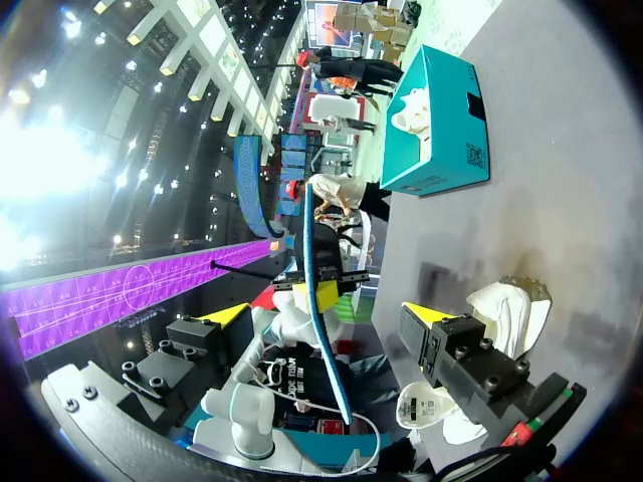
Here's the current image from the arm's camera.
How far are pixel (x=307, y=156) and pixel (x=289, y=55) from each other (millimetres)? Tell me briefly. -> A straight line from pixel (x=307, y=156) to pixel (x=289, y=55) would be 4884mm long.
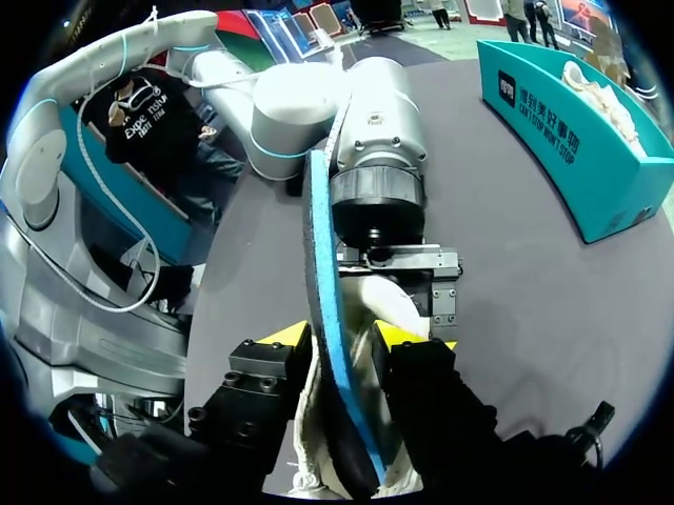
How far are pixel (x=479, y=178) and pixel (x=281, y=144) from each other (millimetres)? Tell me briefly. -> A straight line from pixel (x=479, y=178) to pixel (x=281, y=144) would be 263mm long.
